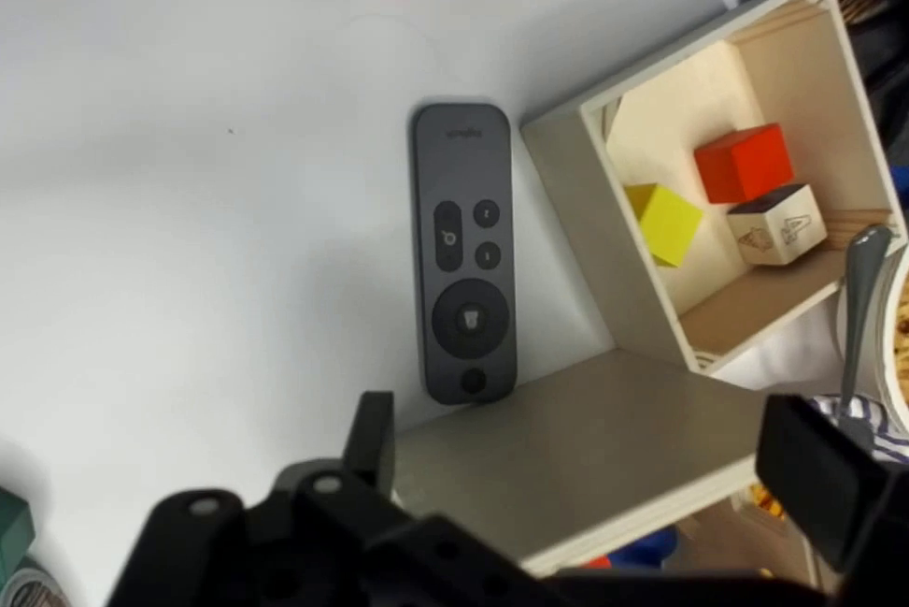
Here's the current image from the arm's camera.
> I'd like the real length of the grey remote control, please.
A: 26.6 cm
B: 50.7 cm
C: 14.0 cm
C
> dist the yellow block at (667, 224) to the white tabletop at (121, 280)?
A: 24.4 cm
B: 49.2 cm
A
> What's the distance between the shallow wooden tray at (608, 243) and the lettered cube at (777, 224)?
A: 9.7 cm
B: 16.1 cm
A
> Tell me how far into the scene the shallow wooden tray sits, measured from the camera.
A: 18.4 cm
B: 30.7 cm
B
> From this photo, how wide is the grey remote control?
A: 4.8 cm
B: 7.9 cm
A
